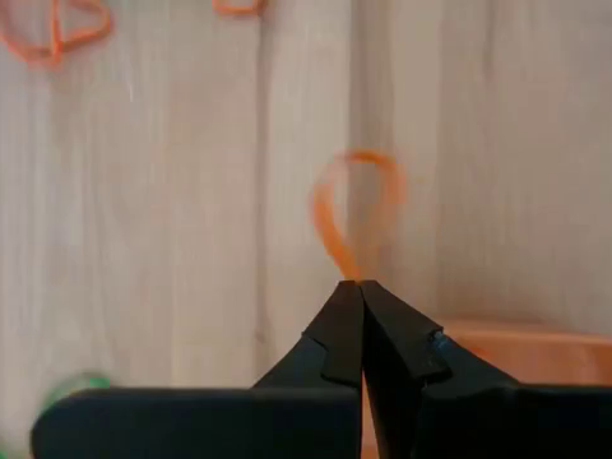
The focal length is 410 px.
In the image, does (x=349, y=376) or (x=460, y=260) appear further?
(x=460, y=260)

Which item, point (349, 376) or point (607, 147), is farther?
point (607, 147)

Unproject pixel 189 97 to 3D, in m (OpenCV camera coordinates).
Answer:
(-0.061, -0.069, 0.217)

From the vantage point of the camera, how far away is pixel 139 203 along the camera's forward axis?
22.0cm

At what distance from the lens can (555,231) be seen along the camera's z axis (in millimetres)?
207

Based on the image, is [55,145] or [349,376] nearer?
[349,376]

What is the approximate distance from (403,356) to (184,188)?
178mm

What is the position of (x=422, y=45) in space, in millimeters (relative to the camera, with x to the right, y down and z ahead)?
(60, -94, 210)

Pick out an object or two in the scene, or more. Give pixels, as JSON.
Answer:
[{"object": "orange band", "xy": [355, 216]}]

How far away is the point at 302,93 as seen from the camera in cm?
21.4

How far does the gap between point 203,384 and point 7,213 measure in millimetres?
140

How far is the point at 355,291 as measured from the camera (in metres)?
0.095

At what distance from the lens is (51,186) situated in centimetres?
22.2

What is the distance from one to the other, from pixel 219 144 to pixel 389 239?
0.101 meters

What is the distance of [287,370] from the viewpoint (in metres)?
0.061

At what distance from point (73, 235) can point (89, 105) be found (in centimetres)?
6.9

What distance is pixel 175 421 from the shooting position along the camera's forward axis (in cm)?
3.5

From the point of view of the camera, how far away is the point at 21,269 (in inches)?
8.82
